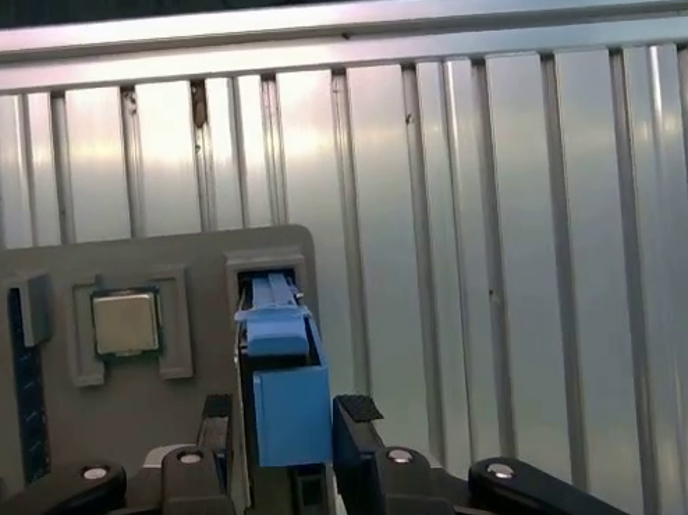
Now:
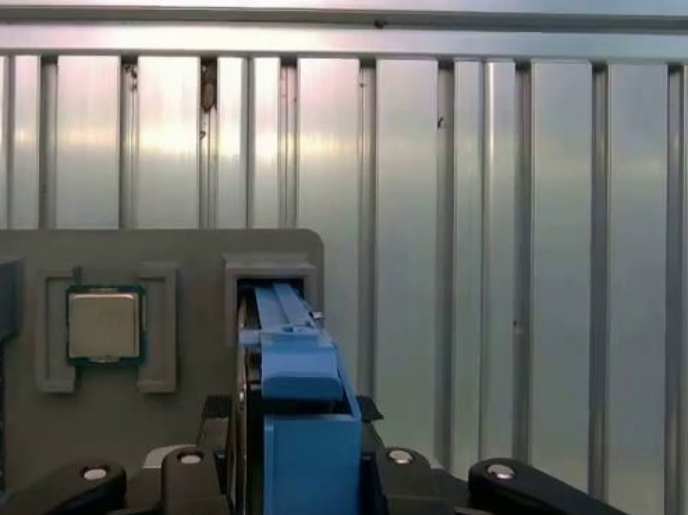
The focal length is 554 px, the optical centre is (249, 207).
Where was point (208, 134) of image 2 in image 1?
[202, 147]
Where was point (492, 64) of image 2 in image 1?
[450, 63]
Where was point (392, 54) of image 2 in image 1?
[359, 62]
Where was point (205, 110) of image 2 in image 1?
[198, 126]
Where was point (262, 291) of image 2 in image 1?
[258, 281]
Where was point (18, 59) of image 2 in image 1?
[30, 96]
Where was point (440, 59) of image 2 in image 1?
[403, 62]
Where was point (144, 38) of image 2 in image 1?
[138, 68]
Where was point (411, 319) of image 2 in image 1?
[397, 296]
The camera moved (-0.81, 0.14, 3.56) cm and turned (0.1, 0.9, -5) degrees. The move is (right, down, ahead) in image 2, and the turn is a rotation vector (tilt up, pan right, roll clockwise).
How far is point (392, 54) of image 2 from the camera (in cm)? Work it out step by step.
Same point in image 1: (359, 62)
Lens distortion: small
Corrected for the turn = (359, 62) rotated by (-0.1, -0.9, 5) degrees = (362, 73)
Shift in x = 362 − 392 = -30 px
Pixels from centre = 362 − 249 = 113 px
Depth = (focal length × move right − pixels from centre × move ahead) / shift = (554 × (-0.81) − 113 × 3.56) / (-30) = (-448.74 − 402.28) / (-30) = -851.02 / (-30) = 28.4 cm
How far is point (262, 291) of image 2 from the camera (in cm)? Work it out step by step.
Same point in image 1: (258, 281)
Lens distortion: small
Corrected for the turn = (258, 281) rotated by (-0.1, -0.9, 5) degrees = (243, 282)
Shift in x = 243 − 262 = -19 px
Pixels from centre = 243 − 249 = -6 px
Depth = (focal length × move right − pixels from centre × move ahead) / shift = (554 × (-0.81) − (-6) × 3.56) / (-19) = (-448.74 − (-21.36)) / (-19) = -427.38 / (-19) = 22.5 cm
